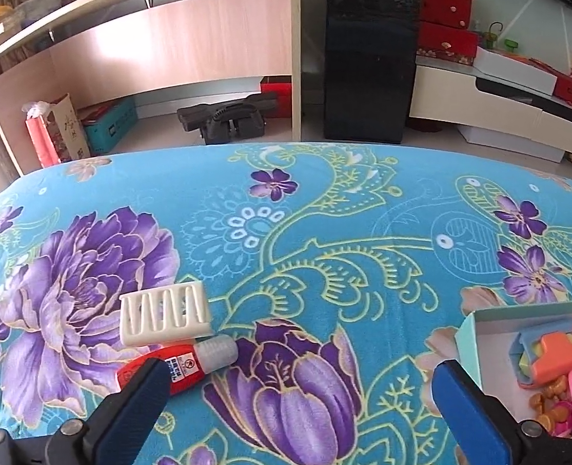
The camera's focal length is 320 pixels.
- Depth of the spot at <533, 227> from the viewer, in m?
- It's 0.242 metres away.
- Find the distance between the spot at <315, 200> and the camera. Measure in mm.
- Roughly 270 millimetres.
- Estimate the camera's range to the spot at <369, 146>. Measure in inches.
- It's roughly 13.2 inches from the lens.
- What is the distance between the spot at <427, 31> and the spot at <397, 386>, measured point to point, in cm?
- Best guess: 137.3 centimetres.
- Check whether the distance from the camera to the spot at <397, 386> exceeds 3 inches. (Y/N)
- Y
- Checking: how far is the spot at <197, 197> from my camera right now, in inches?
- That's 11.2 inches.
